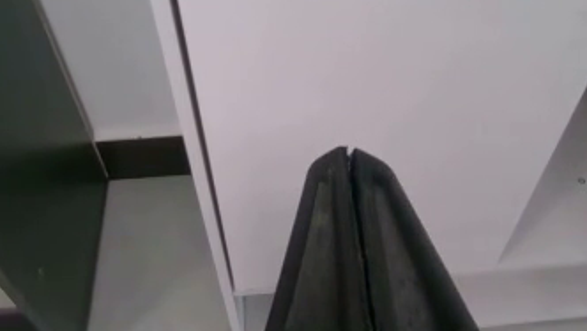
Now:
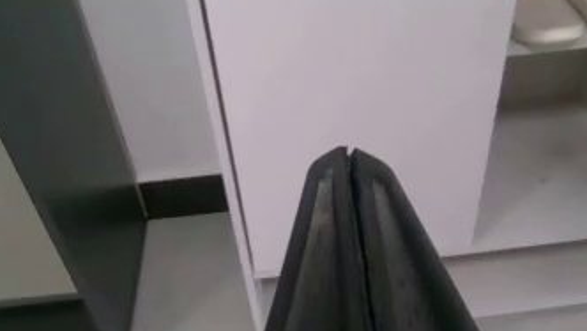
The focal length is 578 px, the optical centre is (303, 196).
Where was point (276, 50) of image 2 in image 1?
[278, 51]
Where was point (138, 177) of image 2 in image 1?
[96, 135]
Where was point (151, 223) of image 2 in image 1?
[113, 185]
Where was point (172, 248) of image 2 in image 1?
[138, 215]
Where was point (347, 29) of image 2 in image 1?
[382, 27]
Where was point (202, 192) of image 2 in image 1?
[171, 152]
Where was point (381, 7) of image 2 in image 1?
[434, 1]
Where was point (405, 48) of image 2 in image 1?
[459, 55]
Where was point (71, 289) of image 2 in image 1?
[9, 302]
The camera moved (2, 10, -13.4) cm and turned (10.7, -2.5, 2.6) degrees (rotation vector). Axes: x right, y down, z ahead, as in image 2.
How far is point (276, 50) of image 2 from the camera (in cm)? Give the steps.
Same point in image 1: (278, 51)
Lens distortion: small
With the camera's turn undone = (278, 51) rotated by (-10.7, 2.5, -2.6) degrees = (300, 163)
Shift in y = 163 - 50 = 113 px
Pixels from centre = 163 - 196 = -33 px
Depth = (focal length * move down - pixels from centre * move ahead) / shift = (578 * 10 - (-33) * (-13.4)) / 113 = (5780 - 442.2) / 113 = 5337.8 / 113 = 47.2 cm
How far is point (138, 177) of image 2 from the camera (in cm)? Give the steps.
Same point in image 1: (96, 135)
Lens distortion: small
With the camera's turn undone = (96, 135) rotated by (-10.7, 2.5, -2.6) degrees = (124, 252)
Shift in y = 252 - 177 = 75 px
Pixels from centre = 252 - 196 = 56 px
Depth = (focal length * move down - pixels from centre * move ahead) / shift = (578 * 10 - 56 * (-13.4)) / 75 = (5780 - (-750.4)) / 75 = 6530.4 / 75 = 87.1 cm
